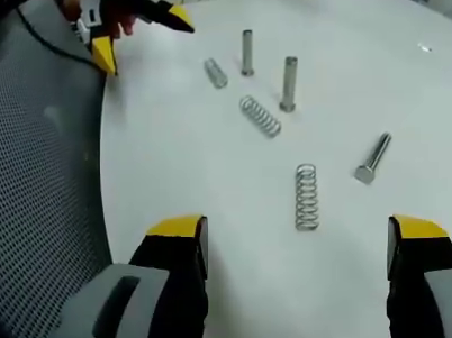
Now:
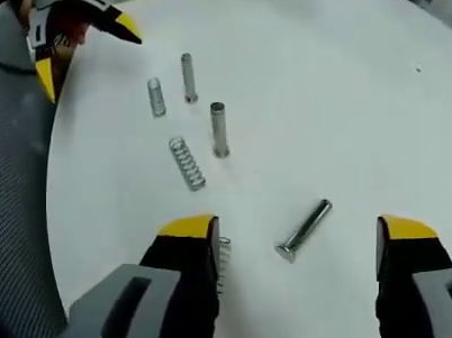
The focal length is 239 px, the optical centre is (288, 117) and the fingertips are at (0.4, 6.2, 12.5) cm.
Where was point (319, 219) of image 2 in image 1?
[384, 148]
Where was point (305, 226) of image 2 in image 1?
[374, 154]
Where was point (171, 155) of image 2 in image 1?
[242, 114]
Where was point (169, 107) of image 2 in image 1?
[230, 78]
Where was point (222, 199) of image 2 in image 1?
[297, 141]
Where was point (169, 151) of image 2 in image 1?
[239, 110]
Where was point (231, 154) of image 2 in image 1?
[295, 109]
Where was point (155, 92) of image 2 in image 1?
[214, 69]
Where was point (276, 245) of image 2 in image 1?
[357, 168]
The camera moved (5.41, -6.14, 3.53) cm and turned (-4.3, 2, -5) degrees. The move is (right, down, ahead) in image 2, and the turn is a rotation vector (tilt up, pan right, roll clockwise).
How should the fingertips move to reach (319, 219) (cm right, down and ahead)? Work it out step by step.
In image 1: (384, 148)
Lens distortion: small
Without the rotation = (384, 148) rotated by (4.3, -2, 5) degrees = (372, 137)
Parallax in y = 137 − 219 = -82 px
Pixels from centre = 137 − 117 = 20 px
Depth = (focal length × move down − pixels from centre × move ahead) ÷ parallax = (239 × (-6.14) − 20 × 3.53) ÷ (-82) = (-1467.46 − 70.6) ÷ (-82) = -1538.06 ÷ (-82) = 18.8 cm
Right of the camera ≈ 2.6 cm
Down from the camera ≈ 8.6 cm
Offset = (right, down, depth) − fingertips = (2.6, 8.6, 18.8) − (0.4, 6.2, 12.5) = (2.2, 2.4, 6.3) cm
Between the fingers? no
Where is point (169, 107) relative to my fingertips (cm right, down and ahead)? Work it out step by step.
In image 1: (230, 78)
Lens distortion: too large to triangulate
Depth ≈ 24.5 cm
Right of the camera ≈ -13.4 cm
Down from the camera ≈ -1.2 cm
Offset = (right, down, depth) − fingertips = (-13.4, -1.2, 24.5) − (0.4, 6.2, 12.5) = (-13.8, -7.4, 12.0) cm
Between the fingers? no
